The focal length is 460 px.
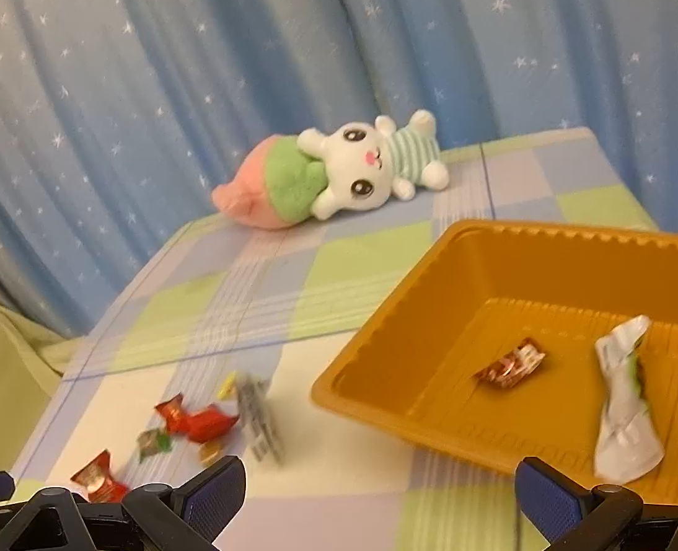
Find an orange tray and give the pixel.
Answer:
(382,400)

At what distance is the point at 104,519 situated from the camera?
0.076m

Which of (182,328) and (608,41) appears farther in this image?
(608,41)

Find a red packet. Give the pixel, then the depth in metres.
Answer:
[206,423], 0.369 metres

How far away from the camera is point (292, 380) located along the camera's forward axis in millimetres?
411

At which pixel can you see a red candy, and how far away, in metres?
(100, 479), 0.362 metres

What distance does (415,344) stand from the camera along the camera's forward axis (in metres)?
0.341

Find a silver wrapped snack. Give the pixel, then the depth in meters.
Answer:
(627, 413), 0.225 meters

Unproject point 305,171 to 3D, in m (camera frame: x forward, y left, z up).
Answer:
(0.627, 0.046, 0.142)

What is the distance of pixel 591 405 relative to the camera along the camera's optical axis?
266mm

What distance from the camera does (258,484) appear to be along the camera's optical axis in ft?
1.072

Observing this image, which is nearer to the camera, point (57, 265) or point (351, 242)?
point (351, 242)

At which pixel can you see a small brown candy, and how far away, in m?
(512,364), 0.304 m

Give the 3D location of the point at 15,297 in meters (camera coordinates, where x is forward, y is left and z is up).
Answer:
(1.311, 1.100, -0.025)

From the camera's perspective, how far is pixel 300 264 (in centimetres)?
58.3

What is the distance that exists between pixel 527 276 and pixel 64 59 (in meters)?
1.021

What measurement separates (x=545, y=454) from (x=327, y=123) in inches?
25.70

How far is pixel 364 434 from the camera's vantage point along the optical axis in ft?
1.077

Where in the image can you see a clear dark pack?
(259, 423)

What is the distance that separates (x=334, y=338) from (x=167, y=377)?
213 mm

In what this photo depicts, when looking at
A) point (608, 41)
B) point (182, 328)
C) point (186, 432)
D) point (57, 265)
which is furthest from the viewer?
point (57, 265)

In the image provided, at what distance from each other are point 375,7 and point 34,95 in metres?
0.795

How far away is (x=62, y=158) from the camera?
0.964 meters
